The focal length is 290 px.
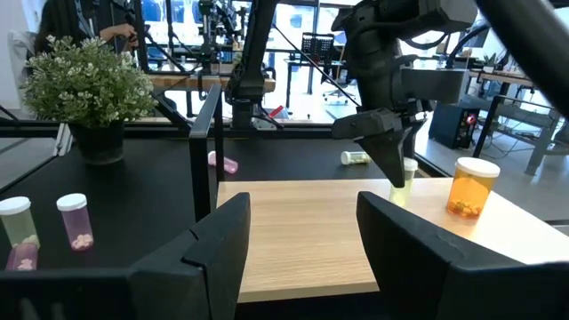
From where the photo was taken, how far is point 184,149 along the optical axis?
0.63 meters

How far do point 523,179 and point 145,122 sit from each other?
3.05m

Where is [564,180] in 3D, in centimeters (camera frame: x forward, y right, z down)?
(251.5, 247.8, 19.7)

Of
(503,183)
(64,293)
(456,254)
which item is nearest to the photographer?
(64,293)

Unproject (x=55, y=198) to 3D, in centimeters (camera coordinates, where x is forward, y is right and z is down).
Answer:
(42.7, -33.9, 6.0)

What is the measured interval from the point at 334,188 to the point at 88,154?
0.45 m

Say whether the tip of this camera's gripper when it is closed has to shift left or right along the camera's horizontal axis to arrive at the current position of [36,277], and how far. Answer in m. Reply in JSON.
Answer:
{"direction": "left", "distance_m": 0.039}

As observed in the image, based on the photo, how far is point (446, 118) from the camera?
9.718 ft

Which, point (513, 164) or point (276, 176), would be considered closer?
point (276, 176)

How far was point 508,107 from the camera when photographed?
283.7 cm

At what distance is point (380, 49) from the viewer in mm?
311

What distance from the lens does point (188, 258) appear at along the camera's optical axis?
2.35 inches

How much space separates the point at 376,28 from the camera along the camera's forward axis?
12.10 inches

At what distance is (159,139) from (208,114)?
500 mm

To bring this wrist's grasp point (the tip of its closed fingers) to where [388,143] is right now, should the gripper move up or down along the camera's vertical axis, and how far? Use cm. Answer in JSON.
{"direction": "up", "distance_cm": 3.5}

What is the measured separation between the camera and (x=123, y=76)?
1.614 feet

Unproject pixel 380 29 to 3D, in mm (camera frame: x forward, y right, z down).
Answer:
(306, 105, -137)

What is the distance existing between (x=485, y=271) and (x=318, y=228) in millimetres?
286

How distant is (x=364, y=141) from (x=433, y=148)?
3.00m

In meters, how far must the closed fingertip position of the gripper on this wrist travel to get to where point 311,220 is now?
0.25

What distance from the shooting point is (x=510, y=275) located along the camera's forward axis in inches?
1.88

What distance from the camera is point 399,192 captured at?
0.36 meters

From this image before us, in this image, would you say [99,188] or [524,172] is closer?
[99,188]

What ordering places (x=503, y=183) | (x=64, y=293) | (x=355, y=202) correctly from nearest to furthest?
(x=64, y=293) < (x=355, y=202) < (x=503, y=183)

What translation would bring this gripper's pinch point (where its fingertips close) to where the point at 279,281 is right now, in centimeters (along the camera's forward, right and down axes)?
(15.2, -1.3, 9.3)

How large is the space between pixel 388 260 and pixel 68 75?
52.4 cm
